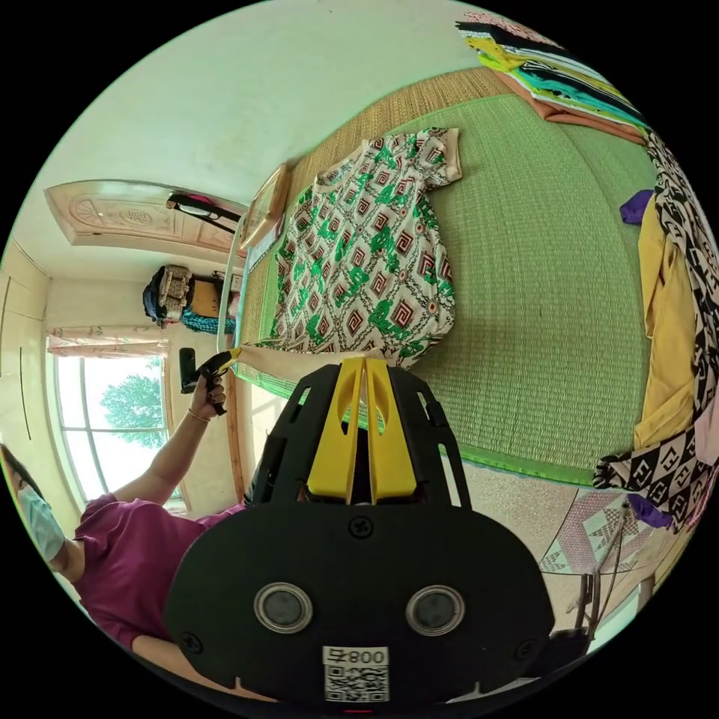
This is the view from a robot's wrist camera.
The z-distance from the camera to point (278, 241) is 70.8 cm.
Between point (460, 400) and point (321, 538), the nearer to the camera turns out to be point (321, 538).
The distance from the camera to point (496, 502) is 60.7 cm.
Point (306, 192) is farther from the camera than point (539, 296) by 36.3 cm.
